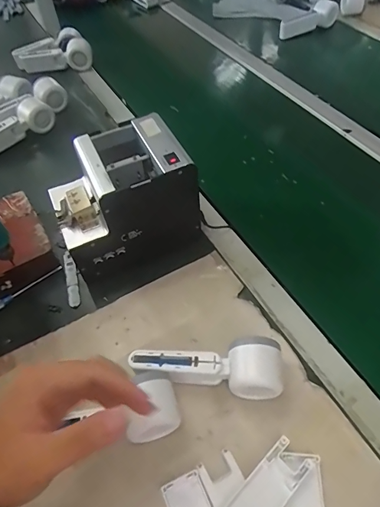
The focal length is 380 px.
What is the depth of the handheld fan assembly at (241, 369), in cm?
42.3
